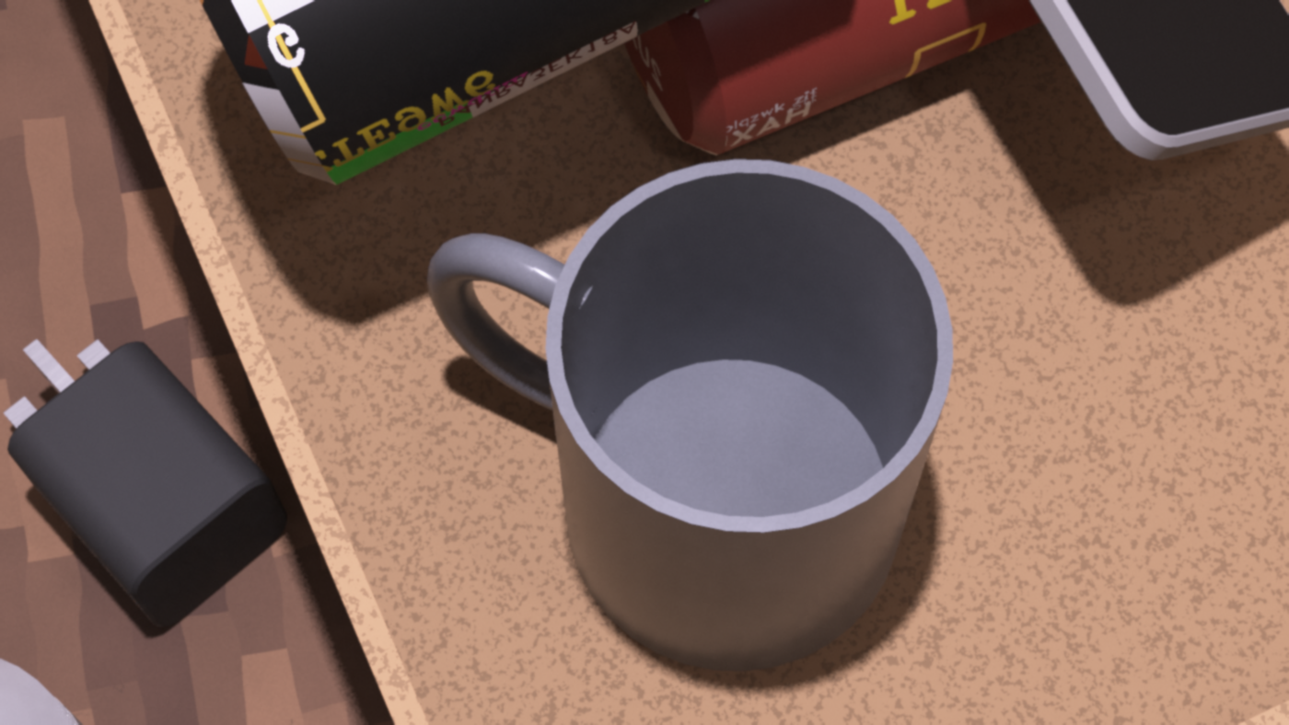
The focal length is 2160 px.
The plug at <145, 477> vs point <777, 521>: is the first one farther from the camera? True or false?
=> true
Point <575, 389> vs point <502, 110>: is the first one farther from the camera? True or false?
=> false
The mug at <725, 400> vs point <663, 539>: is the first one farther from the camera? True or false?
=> true
